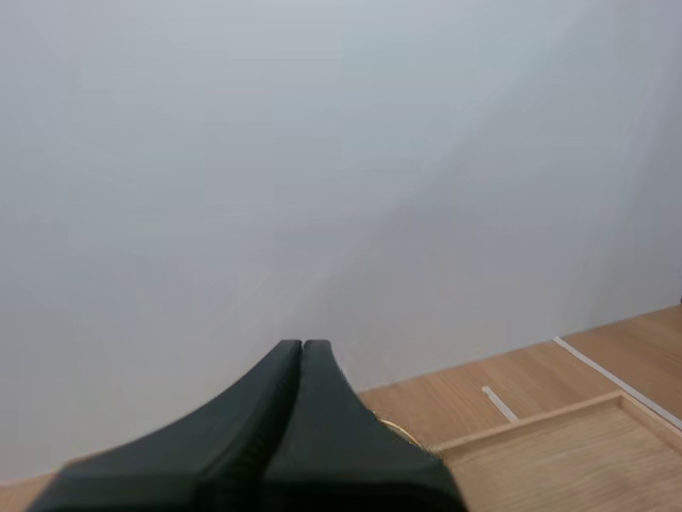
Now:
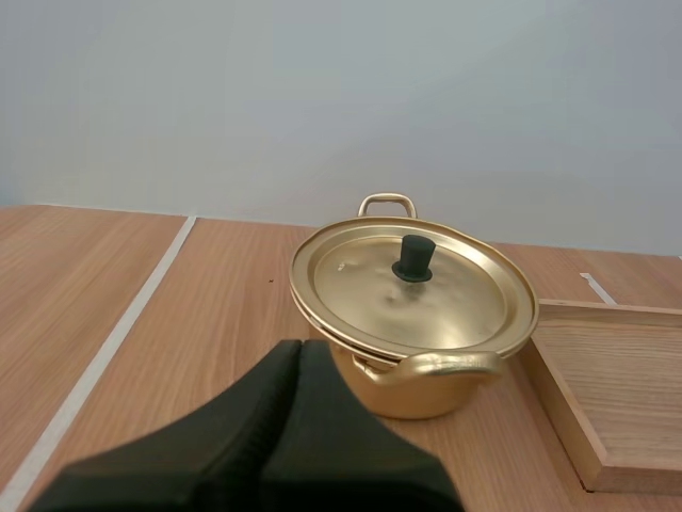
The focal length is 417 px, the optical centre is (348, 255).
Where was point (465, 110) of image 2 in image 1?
[350, 296]
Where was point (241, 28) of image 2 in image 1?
[154, 294]
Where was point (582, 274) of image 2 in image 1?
[483, 389]
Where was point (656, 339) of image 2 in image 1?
[544, 445]
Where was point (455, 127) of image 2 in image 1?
[347, 309]
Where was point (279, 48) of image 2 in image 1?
[189, 298]
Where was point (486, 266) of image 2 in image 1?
hidden
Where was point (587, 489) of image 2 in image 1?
out of view
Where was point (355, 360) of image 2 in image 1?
out of view
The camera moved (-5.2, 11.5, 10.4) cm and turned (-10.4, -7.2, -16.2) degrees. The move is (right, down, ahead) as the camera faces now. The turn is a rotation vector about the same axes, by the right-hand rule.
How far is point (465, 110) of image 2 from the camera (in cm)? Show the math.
Same point in image 1: (350, 296)
Lens distortion: small
With the camera's turn undone = (350, 296) rotated by (10.4, 7.2, 16.2) degrees = (401, 227)
Shift in y = 227 - 110 = 117 px
Pixels from centre = 227 - 255 = -28 px
Depth = (focal length · move down - pixels from centre · move ahead) / shift = (417 · 11.5 - (-28) · 10.4) / 117 = (4795.5 - (-291.2)) / 117 = 5086.7 / 117 = 43.5 cm
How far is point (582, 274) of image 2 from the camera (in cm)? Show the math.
Same point in image 1: (483, 389)
Lens distortion: small
With the camera's turn undone = (483, 389) rotated by (10.4, 7.2, 16.2) degrees = (502, 353)
Shift in x = 502 - 582 = -80 px
Pixels from centre = 502 - 348 = 154 px
Depth = (focal length · move right - pixels from centre · move ahead) / shift = (417 · (-5.2) - 154 · 10.4) / (-80) = (-2168.4 - 1601.6) / (-80) = -3770 / (-80) = 47.1 cm
